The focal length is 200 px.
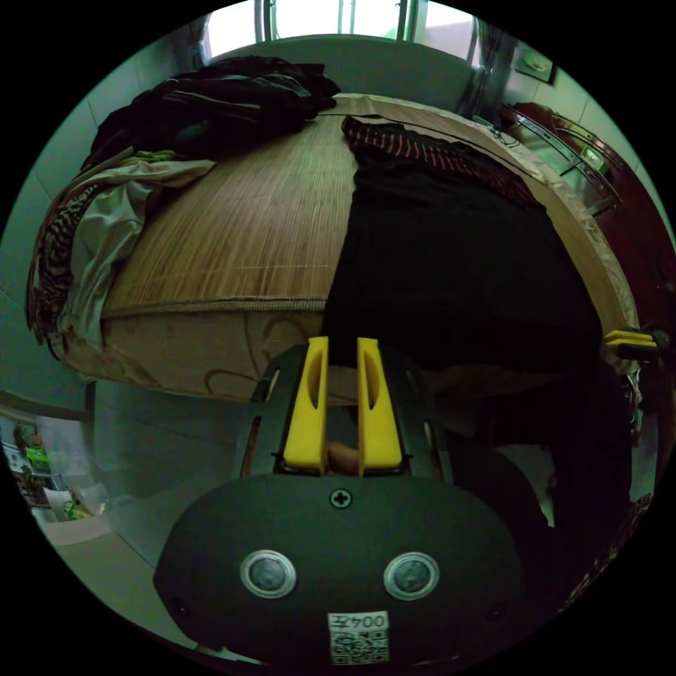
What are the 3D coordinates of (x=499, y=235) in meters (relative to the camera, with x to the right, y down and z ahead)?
(0.255, -0.174, 0.226)

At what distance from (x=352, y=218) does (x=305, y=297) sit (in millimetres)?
124

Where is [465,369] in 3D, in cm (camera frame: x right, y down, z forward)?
(15.7, 3.1, 21.9)

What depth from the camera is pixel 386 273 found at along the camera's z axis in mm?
186

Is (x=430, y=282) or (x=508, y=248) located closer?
(x=430, y=282)

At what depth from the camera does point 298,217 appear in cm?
21.6

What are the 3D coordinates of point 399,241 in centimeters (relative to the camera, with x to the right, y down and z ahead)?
(6.7, -11.6, 20.2)

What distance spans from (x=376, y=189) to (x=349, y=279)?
0.572ft

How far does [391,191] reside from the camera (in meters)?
0.232

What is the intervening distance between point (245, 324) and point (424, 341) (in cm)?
17.9

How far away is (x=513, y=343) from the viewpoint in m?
0.190

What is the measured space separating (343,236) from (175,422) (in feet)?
3.389

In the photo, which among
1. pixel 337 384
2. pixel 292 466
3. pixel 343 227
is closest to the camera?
pixel 292 466

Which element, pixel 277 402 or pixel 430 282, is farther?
pixel 430 282

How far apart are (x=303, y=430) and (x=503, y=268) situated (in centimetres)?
30.1

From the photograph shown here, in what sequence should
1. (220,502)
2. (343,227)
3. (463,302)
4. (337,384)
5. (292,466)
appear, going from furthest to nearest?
(337,384)
(343,227)
(463,302)
(292,466)
(220,502)

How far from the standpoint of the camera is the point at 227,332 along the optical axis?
0.186 metres

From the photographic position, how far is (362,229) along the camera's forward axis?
0.207 meters

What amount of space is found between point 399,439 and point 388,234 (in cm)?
21.5

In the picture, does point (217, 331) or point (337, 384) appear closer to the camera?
point (217, 331)

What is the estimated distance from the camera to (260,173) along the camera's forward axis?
10.23 inches

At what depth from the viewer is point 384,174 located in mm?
249

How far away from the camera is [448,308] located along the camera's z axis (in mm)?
179
